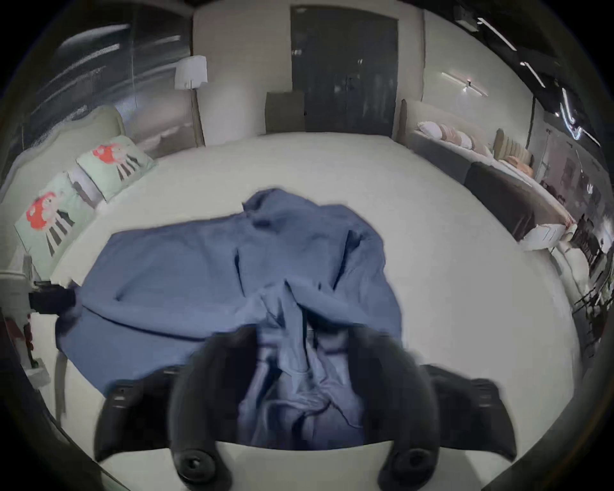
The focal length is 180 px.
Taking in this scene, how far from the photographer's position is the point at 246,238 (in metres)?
0.21

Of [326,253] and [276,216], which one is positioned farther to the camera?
[276,216]

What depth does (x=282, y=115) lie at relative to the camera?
1.39m

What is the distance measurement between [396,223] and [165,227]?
1.422 ft

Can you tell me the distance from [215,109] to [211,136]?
0.39 m

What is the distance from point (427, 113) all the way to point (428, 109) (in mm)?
70

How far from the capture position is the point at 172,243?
252 mm

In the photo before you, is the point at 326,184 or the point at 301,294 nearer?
the point at 301,294

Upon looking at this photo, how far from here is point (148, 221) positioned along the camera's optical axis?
12.74 inches

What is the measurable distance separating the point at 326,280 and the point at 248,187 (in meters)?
0.32

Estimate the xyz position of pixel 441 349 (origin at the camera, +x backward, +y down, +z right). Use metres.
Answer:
(-0.134, 0.106, 0.138)

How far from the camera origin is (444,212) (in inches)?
12.49

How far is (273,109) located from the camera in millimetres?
1366

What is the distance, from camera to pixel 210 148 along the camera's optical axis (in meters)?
0.88

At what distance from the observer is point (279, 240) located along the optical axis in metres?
0.20

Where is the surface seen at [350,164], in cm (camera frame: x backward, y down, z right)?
(-50.5, -25.0, 13.1)

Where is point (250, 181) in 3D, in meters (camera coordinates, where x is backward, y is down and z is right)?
(-0.421, -0.162, -0.140)

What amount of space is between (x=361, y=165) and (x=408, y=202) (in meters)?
0.23

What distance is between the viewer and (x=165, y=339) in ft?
0.43

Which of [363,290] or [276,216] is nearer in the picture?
[363,290]

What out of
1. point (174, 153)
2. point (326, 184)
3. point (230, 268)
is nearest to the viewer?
point (230, 268)

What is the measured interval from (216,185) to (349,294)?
434mm

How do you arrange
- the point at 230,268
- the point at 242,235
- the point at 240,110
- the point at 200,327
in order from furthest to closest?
the point at 240,110, the point at 242,235, the point at 230,268, the point at 200,327
